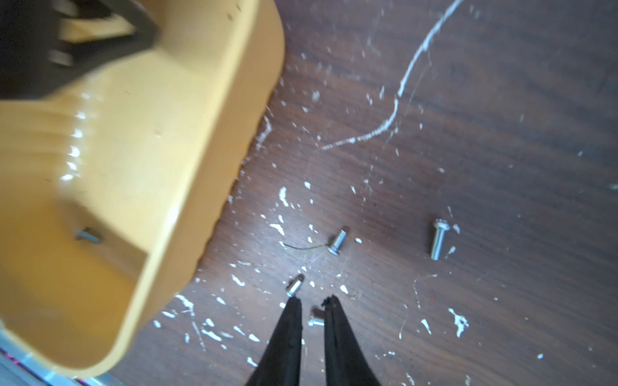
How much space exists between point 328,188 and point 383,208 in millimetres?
38

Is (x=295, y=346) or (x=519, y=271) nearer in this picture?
(x=295, y=346)

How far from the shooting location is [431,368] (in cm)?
14.8

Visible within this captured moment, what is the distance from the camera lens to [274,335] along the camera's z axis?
0.073m

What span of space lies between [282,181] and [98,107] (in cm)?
16.0

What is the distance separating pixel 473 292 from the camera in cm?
13.7

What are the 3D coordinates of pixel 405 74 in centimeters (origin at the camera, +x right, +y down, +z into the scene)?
(5.8, -6.4, 13.1)

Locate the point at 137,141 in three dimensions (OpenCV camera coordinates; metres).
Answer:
(-0.133, -0.034, 0.168)

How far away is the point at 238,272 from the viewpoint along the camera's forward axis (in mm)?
167

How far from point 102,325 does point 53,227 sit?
97 mm

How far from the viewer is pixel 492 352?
13.9 cm

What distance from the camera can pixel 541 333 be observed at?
13.3cm

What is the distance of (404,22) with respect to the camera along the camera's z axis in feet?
0.419

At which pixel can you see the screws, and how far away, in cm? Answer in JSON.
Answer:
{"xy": [338, 241], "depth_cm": 14.7}

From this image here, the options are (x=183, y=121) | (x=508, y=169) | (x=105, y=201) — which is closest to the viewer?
(x=508, y=169)

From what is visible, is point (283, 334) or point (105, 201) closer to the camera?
point (283, 334)

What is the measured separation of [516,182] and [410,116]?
2.76 inches

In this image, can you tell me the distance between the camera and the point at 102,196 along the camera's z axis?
180mm
